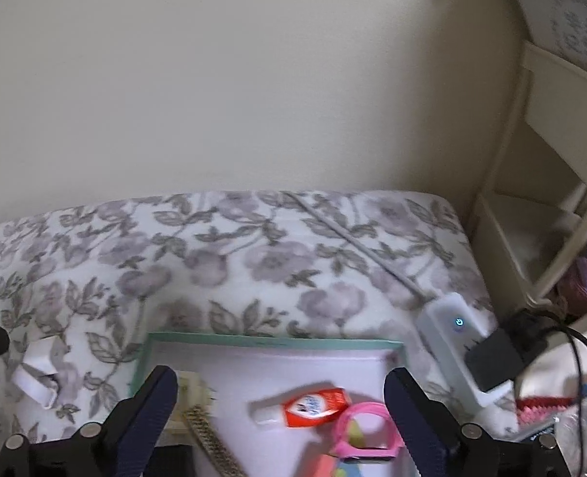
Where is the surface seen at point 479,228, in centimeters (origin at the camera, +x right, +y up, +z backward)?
(30.8, 2.8, -42.8)

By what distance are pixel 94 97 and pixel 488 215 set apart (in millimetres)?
609

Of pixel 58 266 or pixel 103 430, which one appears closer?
pixel 103 430

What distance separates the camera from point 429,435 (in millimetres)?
65

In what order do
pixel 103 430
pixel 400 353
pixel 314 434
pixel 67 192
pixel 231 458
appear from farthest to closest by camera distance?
pixel 67 192, pixel 400 353, pixel 314 434, pixel 231 458, pixel 103 430

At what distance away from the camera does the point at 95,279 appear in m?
0.314

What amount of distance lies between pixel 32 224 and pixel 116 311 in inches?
13.70

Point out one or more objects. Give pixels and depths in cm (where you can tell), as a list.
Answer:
- black charger (171,475): 15.0 cm
- orange-capped tube (303,407): 19.8 cm
- teal-rimmed box (272,342): 23.6 cm
- flowered bedspread (223,255): 33.5 cm
- white power strip (458,347): 22.4 cm
- pink band (366,432)

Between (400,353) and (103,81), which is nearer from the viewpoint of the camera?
(400,353)

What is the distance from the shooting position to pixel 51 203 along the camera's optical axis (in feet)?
1.415

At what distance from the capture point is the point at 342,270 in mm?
319

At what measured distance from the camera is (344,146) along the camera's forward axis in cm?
39.6

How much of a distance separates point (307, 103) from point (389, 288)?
0.809 feet

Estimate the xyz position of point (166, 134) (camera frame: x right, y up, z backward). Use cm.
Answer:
(-17.4, 15.2, -37.5)

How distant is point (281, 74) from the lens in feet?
1.088

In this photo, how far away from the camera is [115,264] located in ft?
1.083

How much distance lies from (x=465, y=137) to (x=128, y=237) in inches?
19.72

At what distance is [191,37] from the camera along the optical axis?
0.291 meters
